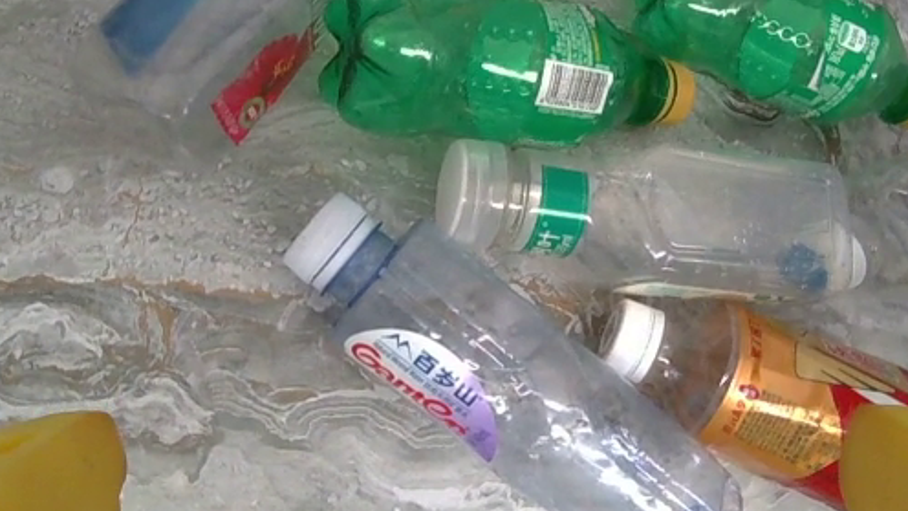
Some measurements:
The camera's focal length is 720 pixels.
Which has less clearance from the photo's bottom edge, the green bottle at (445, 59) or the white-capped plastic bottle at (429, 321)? the white-capped plastic bottle
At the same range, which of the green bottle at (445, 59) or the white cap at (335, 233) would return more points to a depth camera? the green bottle
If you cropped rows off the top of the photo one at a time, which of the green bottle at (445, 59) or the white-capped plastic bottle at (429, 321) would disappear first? the green bottle
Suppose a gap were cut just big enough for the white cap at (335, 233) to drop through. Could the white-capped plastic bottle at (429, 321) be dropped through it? no
